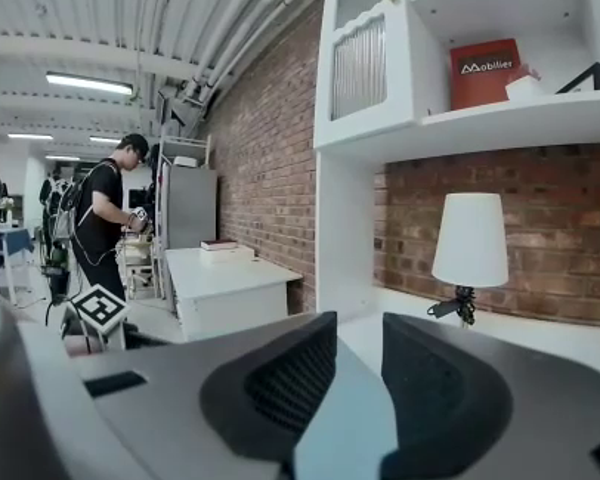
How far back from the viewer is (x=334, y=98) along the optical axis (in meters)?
0.493

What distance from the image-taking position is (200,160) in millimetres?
3160

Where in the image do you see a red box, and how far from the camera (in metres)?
(483, 73), 0.308 metres

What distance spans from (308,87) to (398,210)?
36.49 inches

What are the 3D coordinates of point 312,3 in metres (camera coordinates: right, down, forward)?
(-0.029, -1.620, 1.064)

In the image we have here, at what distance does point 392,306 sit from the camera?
0.677 meters

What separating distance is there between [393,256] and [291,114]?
3.467ft

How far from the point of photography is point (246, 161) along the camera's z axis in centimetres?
188.7

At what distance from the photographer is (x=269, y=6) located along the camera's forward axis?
1.187 metres

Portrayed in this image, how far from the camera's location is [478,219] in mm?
312

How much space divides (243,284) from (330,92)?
0.938 meters

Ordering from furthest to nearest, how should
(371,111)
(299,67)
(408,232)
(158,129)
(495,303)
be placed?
(158,129)
(299,67)
(408,232)
(495,303)
(371,111)

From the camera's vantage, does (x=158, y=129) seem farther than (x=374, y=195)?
Yes

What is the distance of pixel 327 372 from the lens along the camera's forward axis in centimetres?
10.7

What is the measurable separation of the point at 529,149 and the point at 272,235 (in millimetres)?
1418

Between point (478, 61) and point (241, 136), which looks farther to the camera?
point (241, 136)

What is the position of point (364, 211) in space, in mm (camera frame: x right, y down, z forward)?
(206, -89, 696)

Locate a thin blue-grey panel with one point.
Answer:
(343, 449)

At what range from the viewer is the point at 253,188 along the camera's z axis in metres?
1.764
